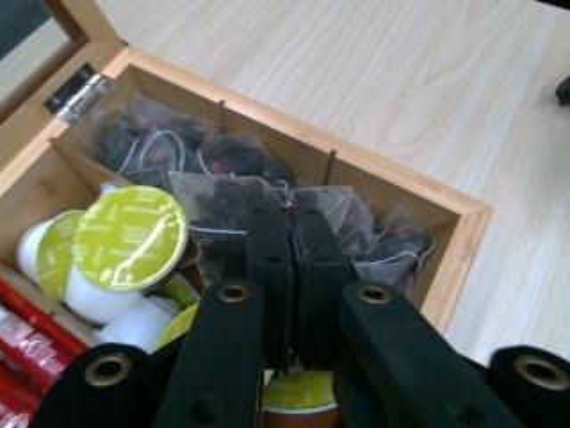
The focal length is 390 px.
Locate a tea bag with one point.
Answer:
(228, 202)

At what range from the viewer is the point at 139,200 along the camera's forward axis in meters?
0.180

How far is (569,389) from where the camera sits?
5.7 cm

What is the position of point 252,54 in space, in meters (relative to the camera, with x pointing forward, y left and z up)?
(0.344, 0.030, 0.143)

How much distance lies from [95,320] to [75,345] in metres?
0.024

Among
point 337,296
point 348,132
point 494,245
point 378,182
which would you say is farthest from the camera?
point 348,132

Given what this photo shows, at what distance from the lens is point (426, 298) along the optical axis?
0.571 feet

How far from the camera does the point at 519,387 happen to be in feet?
0.189

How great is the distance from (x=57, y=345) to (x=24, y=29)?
1.612 metres

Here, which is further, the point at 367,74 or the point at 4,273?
the point at 367,74

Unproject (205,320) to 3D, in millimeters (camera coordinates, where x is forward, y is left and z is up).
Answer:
(64, 13, -18)

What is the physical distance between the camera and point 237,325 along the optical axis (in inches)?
2.50

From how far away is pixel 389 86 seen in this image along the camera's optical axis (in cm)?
33.1

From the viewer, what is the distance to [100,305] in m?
0.186

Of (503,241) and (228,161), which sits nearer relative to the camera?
(228,161)

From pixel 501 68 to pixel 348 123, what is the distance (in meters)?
0.146

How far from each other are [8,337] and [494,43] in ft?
1.368

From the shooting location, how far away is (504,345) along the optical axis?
0.792 feet
